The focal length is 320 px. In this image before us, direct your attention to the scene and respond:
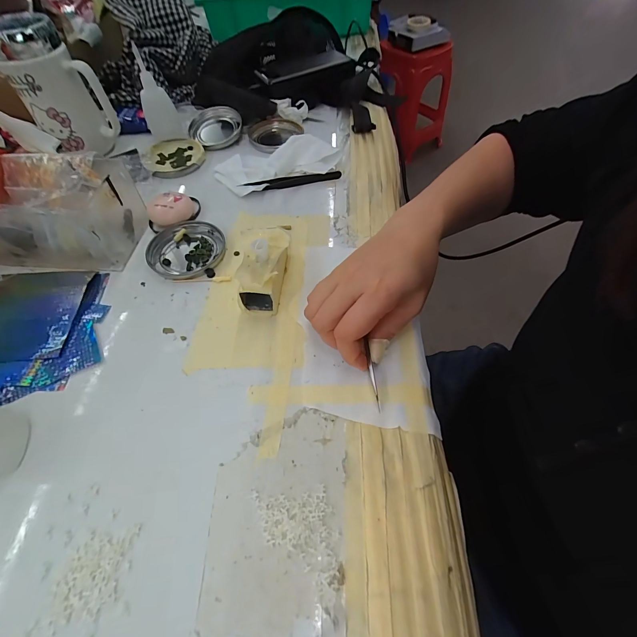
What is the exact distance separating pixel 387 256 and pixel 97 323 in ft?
0.877

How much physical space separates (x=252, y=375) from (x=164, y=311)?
114mm

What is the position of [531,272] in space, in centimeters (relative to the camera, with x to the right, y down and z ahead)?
(80.5, -17.3, 120.1)

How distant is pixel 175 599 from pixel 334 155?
0.452 metres

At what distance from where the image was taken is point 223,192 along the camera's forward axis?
39.5 cm

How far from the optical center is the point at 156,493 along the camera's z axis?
0.708 ft

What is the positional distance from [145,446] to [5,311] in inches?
8.18

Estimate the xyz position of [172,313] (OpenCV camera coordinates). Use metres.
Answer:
(-0.137, -0.004, 0.299)

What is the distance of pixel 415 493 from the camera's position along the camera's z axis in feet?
0.678

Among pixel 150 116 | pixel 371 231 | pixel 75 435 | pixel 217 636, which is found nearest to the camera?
pixel 217 636

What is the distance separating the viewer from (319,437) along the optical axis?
236 mm

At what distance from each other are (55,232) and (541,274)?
4.617 feet

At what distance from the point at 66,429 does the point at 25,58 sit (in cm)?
40.2

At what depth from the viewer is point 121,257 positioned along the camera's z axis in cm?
33.5

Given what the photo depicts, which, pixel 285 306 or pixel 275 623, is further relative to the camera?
pixel 285 306

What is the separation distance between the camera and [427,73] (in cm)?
156.6

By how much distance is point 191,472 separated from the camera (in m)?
0.223

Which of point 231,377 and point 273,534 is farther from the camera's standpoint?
point 231,377

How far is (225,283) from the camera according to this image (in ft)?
1.037

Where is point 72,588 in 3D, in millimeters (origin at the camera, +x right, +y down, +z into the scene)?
(-145, 159, 187)

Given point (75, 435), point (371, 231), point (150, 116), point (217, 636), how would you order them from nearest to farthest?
1. point (217, 636)
2. point (75, 435)
3. point (371, 231)
4. point (150, 116)

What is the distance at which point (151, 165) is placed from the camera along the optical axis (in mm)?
419

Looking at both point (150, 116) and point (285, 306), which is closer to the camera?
point (285, 306)
